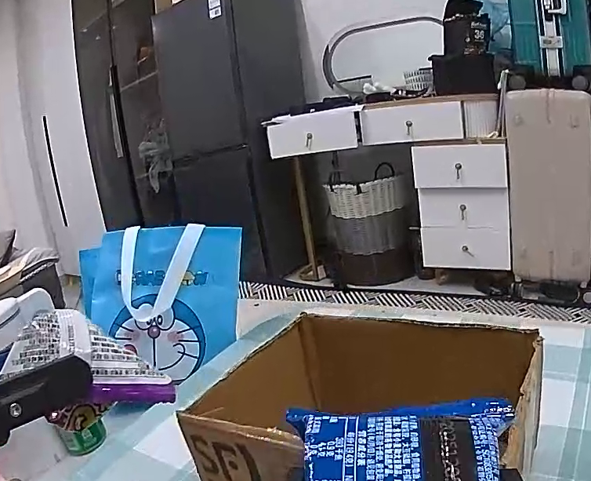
What distance is there between point [571, 317] and point [510, 51]? I need it in cm.
=> 107 centimetres
What distance is there between point [366, 235] and point [57, 237]? I need it in cm.
=> 301 centimetres
What distance is there between point [41, 140] and point [370, 229]? I need it in cm.
=> 308 centimetres
i need the depth for point [370, 229]
I need it in cm.
=> 207 centimetres
depth from camera for point [510, 51]
I need it in cm.
=> 168 centimetres
Give me the depth of point [571, 317]. I need it in cm.
=> 147 centimetres
Which is farther from the spot the photo was taken from, point [407, 264] or point [57, 237]?
=> point [57, 237]
What's the depth of point [41, 140] in this frame? I need it in cm.
=> 365 centimetres
